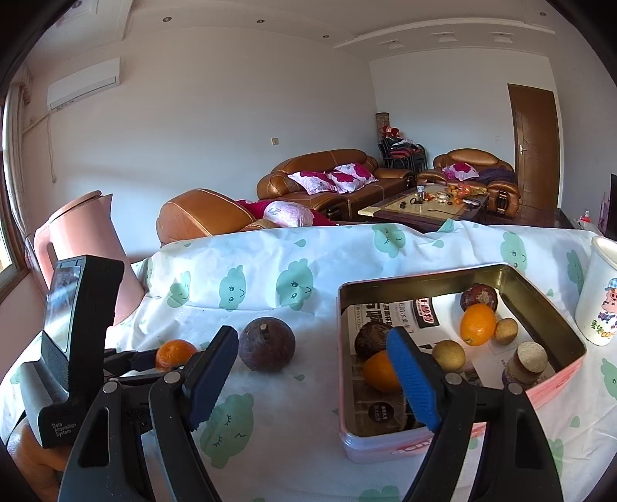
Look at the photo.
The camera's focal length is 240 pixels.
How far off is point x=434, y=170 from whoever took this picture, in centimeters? 298.5 centimeters
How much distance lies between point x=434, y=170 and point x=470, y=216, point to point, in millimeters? 2140 millimeters
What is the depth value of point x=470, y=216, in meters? 1.307 meters
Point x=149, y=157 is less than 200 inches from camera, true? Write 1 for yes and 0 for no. 1
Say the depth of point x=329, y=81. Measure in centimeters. 285.2 centimeters
